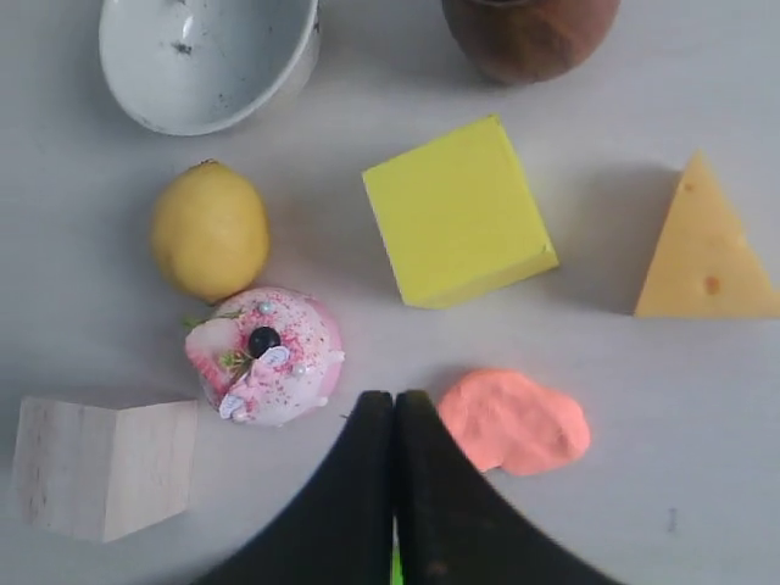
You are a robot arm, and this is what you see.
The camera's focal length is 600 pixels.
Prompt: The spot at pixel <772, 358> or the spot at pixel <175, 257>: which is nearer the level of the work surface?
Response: The spot at pixel <772, 358>.

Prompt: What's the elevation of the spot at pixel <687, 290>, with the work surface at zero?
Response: About 3 centimeters.

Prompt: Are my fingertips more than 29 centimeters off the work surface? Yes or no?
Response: No.

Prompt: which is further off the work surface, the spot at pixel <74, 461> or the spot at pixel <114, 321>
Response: The spot at pixel <74, 461>.

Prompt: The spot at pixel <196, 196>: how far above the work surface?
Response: About 5 centimeters.

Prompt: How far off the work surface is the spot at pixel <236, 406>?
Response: About 4 centimeters.

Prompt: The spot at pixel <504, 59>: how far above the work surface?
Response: About 4 centimeters.

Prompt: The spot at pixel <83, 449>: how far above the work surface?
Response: About 6 centimeters.

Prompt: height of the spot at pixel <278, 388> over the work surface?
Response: About 4 centimeters.

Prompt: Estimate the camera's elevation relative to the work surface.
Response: About 29 centimeters.

